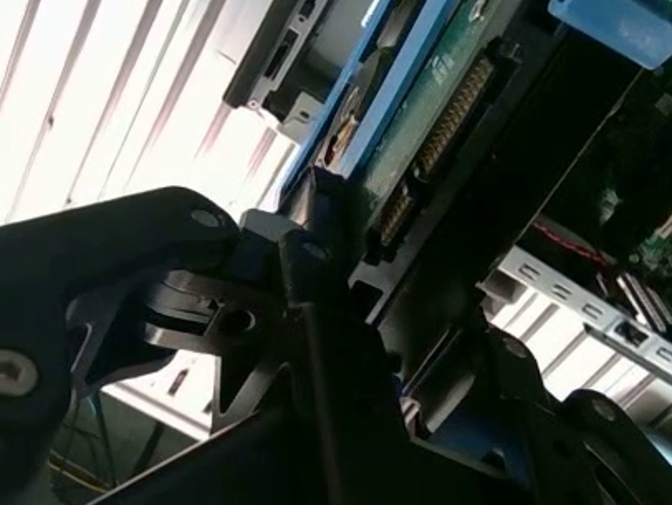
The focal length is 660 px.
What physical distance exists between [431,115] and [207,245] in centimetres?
5.3

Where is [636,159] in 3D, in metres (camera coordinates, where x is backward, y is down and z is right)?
(-0.481, -0.068, 0.220)

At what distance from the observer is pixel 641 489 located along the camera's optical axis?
10.1cm

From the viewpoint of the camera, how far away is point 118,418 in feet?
5.776

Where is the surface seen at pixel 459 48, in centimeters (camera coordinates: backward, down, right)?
(-12.9, -4.0, 2.4)

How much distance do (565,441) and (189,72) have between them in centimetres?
46.8

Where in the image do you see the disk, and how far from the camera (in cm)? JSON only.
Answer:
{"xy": [432, 131], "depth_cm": 12.6}

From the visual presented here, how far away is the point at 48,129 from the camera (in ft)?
1.773

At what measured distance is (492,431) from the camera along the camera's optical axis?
10.5cm

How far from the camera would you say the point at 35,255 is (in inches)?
3.39

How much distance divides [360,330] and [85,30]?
48.3 cm

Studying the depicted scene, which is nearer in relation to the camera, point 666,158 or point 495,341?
point 495,341

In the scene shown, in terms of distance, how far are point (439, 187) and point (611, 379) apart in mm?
536

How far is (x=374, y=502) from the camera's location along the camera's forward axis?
68 millimetres

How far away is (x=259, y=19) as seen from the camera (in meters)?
0.484

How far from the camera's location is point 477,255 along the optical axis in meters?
0.128

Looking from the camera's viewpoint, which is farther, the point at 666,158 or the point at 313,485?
the point at 666,158

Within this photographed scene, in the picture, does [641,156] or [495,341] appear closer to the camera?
[495,341]
